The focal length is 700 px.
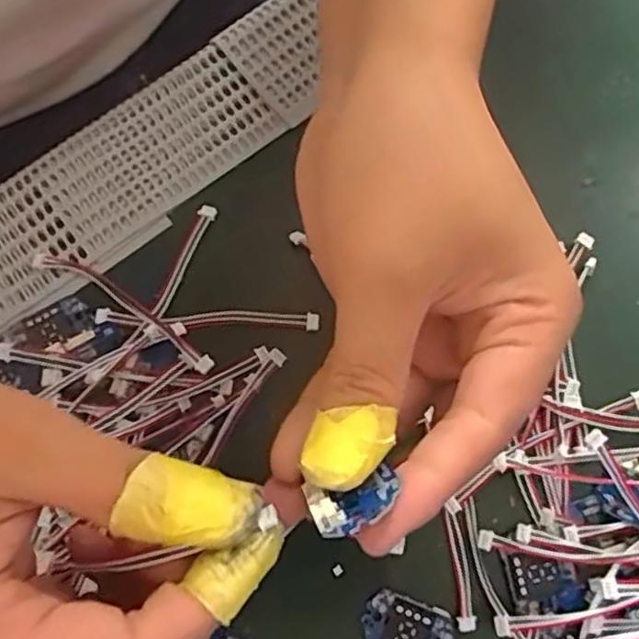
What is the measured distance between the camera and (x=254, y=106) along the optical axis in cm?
29.2

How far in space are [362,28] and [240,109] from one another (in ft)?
0.359

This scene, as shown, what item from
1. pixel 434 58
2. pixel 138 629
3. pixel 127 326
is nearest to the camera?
pixel 138 629

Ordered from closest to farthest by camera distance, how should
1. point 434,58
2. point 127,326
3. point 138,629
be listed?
point 138,629 < point 434,58 < point 127,326

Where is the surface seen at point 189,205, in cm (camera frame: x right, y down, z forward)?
(-5.1, -4.5, 28.3)

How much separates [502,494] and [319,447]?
11.2 cm

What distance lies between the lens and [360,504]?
16.1 centimetres

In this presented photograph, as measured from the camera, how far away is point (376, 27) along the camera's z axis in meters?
0.187

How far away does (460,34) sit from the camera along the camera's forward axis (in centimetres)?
18.8

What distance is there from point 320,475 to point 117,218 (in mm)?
162

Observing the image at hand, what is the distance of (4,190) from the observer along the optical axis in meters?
0.285

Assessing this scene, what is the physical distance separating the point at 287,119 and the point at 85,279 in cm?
10.2

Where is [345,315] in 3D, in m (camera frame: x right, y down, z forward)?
(0.006, -0.001, 0.168)

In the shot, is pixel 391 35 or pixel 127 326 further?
pixel 127 326

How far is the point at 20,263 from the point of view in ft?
0.906

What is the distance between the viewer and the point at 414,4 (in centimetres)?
18.6

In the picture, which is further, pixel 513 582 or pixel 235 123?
pixel 235 123

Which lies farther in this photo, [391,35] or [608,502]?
[608,502]

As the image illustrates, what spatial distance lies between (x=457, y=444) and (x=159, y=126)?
195 mm

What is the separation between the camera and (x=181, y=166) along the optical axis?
28.8 centimetres

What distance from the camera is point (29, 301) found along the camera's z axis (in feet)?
0.892

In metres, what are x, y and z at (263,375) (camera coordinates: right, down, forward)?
(-0.021, 0.021, 0.259)

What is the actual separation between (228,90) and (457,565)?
207 mm
